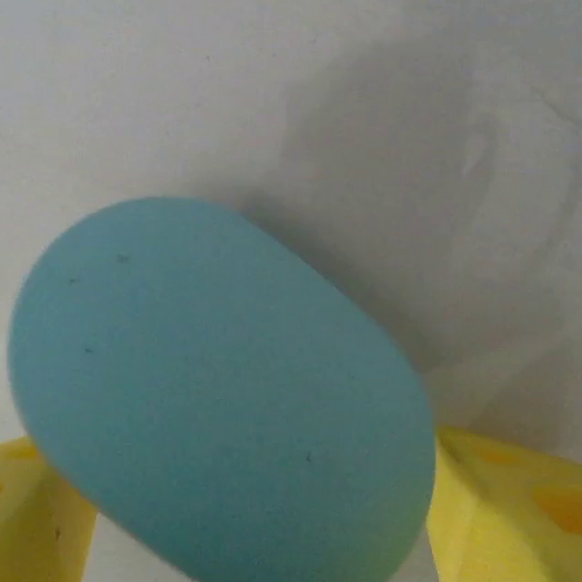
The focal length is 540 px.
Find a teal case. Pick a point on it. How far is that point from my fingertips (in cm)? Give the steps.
Where the fingertips would meet: at (261, 450), depth ≈ 9.4 cm
Teal case: at (202, 384), depth ≈ 6.4 cm
Ahead = object depth − fingertip depth = 6.4 − 9.4 = -3.0 cm
Right of the fingertips ≈ -0.7 cm
Down from the fingertips ≈ -1.9 cm
Straight-line distance = √(ahead² + right² + down²) = √((-3.0)² + (-0.7)² + (-1.9)²) = 3.6 cm
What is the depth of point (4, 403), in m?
0.109
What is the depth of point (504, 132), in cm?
7.9
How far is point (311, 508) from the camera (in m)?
0.064
